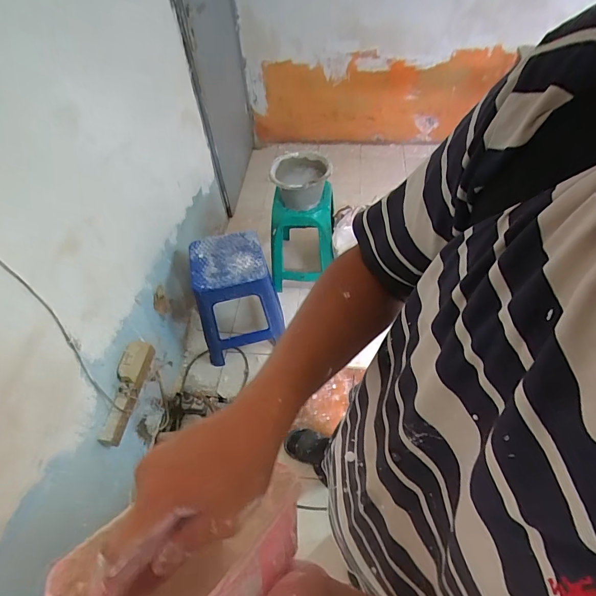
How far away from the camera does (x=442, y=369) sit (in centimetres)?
24.6

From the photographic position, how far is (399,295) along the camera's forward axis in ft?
1.352

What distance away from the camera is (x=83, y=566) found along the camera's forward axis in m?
0.265

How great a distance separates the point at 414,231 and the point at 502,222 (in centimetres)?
9.8

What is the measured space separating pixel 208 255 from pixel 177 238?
314 mm

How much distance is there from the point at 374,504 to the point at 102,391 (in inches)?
39.64

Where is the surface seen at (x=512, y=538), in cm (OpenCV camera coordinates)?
(11.0, 12.4, 19.6)

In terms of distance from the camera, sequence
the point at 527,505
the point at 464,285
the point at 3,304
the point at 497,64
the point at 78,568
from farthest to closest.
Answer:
the point at 497,64, the point at 3,304, the point at 78,568, the point at 464,285, the point at 527,505

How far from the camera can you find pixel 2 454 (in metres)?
0.847

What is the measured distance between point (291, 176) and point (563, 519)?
1471 millimetres

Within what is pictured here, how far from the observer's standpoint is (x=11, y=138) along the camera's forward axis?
1084 millimetres

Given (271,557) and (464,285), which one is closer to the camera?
(464,285)

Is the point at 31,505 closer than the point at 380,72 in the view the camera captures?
Yes

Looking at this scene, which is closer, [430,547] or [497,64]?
[430,547]

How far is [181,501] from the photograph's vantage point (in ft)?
0.795

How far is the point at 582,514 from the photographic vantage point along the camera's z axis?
0.170 m

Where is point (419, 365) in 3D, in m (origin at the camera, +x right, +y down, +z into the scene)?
(0.087, 0.048, 0.271)

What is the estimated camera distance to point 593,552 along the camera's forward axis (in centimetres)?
16.5

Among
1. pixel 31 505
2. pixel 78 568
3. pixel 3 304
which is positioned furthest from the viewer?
pixel 31 505

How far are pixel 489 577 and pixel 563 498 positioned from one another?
68 millimetres

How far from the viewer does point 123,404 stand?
117.3 centimetres

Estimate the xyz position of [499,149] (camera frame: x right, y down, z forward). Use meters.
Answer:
(0.124, -0.091, 0.234)
